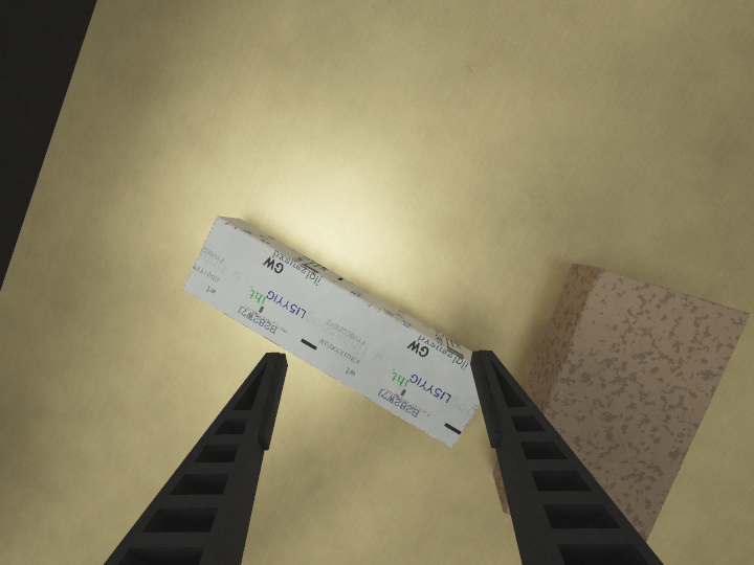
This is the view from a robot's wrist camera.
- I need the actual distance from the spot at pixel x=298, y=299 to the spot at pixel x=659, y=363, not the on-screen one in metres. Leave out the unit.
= 0.159
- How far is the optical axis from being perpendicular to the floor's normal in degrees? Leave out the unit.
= 81
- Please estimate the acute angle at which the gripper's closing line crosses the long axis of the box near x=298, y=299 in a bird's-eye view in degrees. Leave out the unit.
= 30
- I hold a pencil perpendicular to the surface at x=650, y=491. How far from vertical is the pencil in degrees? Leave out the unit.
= 0
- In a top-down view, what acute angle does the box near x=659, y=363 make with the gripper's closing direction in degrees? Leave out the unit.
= 72
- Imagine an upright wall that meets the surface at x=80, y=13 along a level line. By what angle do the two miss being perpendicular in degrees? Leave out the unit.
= 90
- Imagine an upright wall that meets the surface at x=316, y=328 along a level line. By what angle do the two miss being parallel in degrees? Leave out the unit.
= 90
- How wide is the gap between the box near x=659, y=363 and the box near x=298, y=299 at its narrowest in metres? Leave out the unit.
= 0.021
